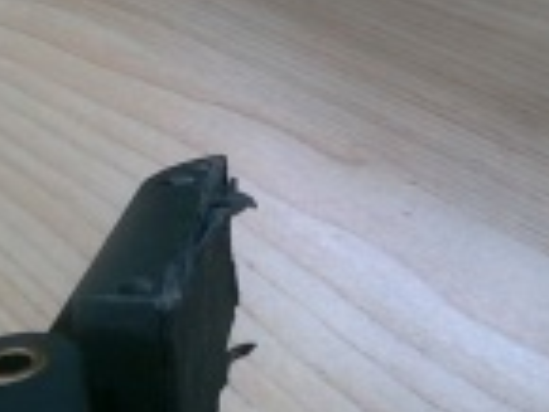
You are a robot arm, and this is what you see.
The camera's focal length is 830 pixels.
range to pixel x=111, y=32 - 0.241 m.
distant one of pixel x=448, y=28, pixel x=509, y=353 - Pixel x=448, y=28.
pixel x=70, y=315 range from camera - 0.074 m.
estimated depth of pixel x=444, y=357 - 0.164 m.
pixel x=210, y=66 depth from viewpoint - 0.222 m.
